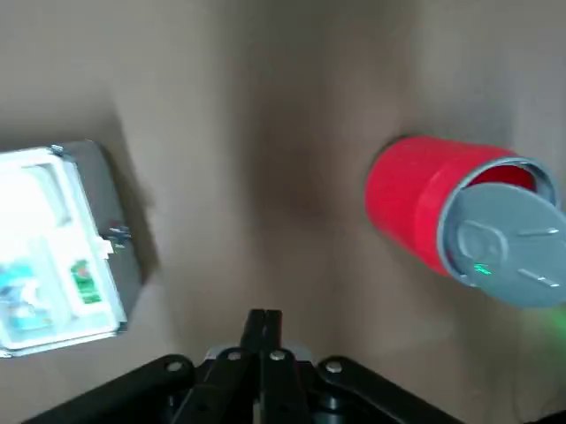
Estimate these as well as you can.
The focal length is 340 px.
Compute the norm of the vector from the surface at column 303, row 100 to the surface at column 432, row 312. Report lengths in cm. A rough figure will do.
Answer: 49 centimeters.
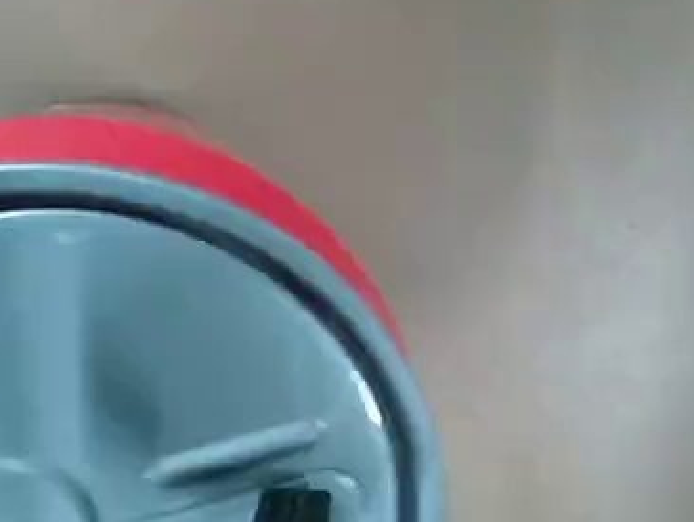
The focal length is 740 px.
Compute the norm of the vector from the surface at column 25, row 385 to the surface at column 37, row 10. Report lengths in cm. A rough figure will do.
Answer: 23 centimeters.
